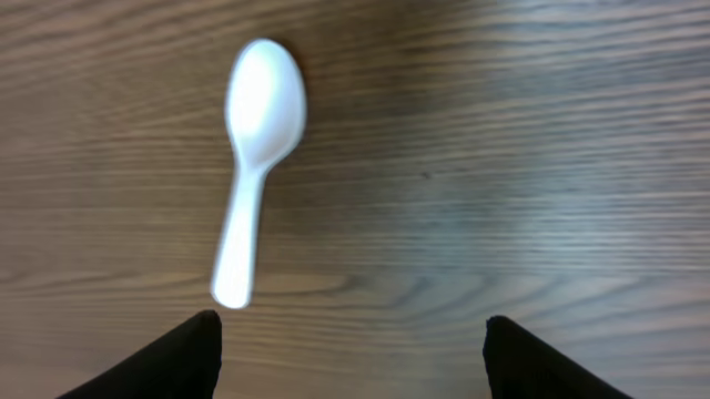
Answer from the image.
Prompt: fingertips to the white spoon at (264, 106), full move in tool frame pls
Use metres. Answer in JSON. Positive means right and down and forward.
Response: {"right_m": -0.037, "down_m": -0.042, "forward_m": 0.077}

